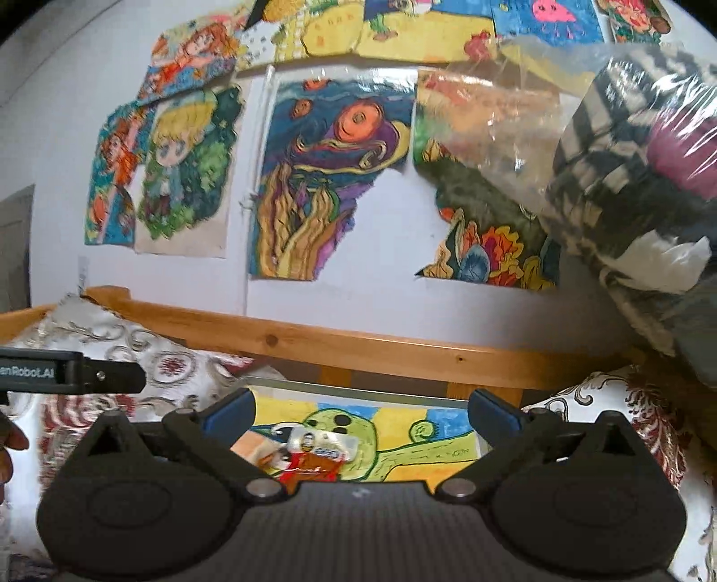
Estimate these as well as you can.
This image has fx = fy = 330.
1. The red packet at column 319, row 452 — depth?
about 358 mm
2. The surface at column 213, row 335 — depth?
about 512 mm
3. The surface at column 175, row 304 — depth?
about 598 mm
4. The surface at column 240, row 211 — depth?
about 547 mm
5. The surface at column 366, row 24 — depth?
about 446 mm
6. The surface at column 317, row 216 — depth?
about 528 mm
